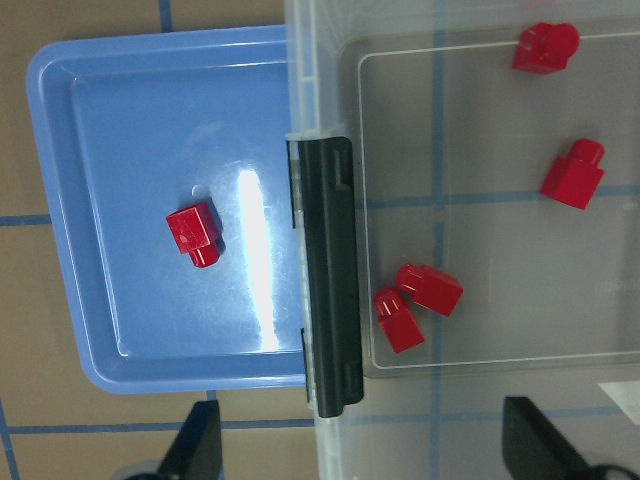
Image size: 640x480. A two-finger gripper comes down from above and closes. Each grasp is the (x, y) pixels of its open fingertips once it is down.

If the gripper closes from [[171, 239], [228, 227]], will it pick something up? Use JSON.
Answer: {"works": true}

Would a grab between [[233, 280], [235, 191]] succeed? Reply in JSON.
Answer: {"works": false, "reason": "misses"}

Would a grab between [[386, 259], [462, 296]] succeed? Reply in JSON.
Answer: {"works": true}

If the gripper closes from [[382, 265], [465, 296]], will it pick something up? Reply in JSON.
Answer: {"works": true}

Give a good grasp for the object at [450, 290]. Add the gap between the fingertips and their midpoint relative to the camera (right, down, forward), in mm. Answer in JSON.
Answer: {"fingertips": [[386, 259], [460, 302]], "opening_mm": 84, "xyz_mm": [96, 37, 441]}

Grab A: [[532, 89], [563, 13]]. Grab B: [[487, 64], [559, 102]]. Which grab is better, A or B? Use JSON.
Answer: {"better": "A", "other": "misses"}

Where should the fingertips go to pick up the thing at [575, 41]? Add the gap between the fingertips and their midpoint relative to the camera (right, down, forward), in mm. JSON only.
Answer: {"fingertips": [[513, 22], [571, 75]], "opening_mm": 66, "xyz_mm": [180, -158, 379]}

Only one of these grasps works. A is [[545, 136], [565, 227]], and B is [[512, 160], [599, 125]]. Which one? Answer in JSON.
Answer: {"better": "A", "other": "slips"}

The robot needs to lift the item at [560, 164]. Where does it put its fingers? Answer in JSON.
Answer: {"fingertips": [[530, 195], [606, 151]]}

